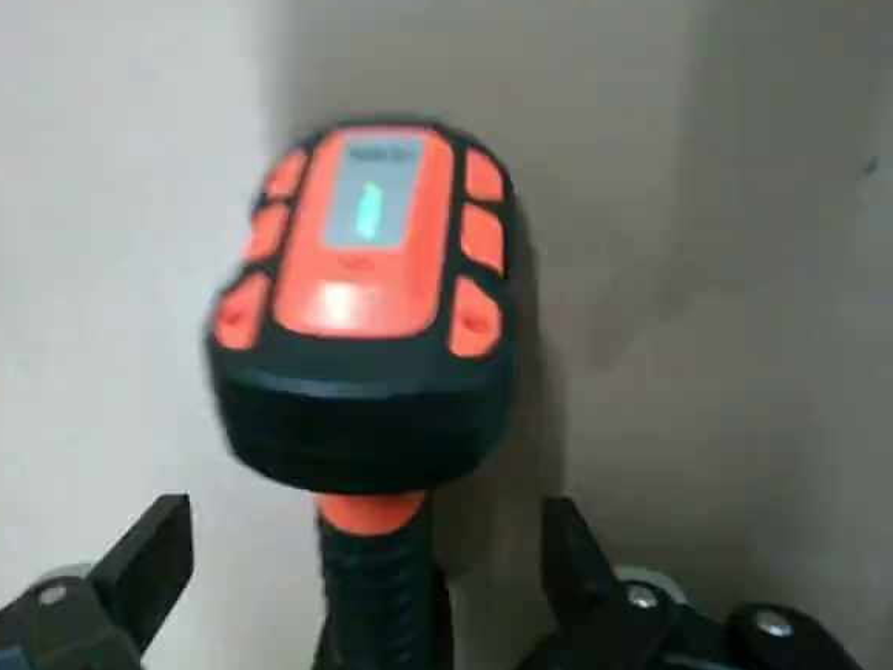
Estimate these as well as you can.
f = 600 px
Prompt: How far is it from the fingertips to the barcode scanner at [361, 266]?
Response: About 7.0 cm straight-line.

